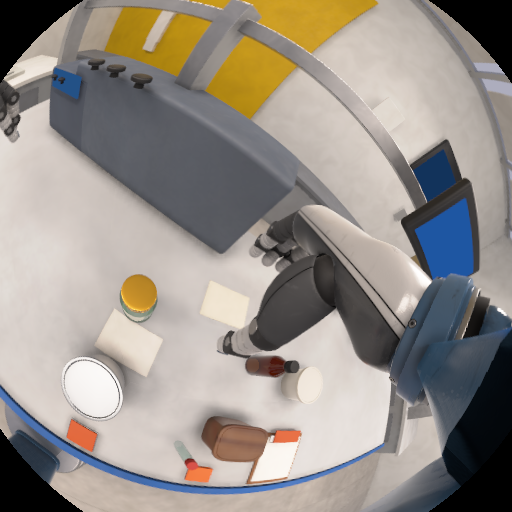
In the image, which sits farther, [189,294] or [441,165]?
[441,165]

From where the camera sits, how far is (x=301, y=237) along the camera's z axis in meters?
0.143

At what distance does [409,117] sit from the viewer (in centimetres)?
145.2

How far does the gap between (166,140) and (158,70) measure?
27.1cm

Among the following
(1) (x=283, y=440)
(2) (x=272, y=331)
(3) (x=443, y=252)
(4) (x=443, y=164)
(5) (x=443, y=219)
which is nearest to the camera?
(2) (x=272, y=331)

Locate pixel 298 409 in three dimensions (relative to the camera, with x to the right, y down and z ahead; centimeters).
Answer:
(13.3, 48.1, 43.3)

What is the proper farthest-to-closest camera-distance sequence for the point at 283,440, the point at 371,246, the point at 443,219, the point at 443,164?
the point at 443,164, the point at 283,440, the point at 443,219, the point at 371,246

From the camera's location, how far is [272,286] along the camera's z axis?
117 mm

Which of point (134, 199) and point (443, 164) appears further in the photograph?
point (443, 164)

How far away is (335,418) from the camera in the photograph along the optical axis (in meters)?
0.487

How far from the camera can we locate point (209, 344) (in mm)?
396

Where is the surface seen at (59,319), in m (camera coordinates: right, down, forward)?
(-0.397, 0.128, 0.207)

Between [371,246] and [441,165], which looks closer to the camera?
[371,246]

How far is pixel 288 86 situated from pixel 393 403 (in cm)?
412.3

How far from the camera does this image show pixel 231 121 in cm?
30.4

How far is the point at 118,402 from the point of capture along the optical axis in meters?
0.156

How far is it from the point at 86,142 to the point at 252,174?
1.741 feet

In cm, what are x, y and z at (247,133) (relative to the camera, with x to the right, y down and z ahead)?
(-1.7, -24.4, 31.5)

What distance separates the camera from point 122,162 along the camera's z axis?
0.352 meters

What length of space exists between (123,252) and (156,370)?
27.5 cm

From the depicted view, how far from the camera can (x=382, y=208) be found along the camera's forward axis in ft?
8.808

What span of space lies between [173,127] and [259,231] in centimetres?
188.0

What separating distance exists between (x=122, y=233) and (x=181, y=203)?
169 millimetres
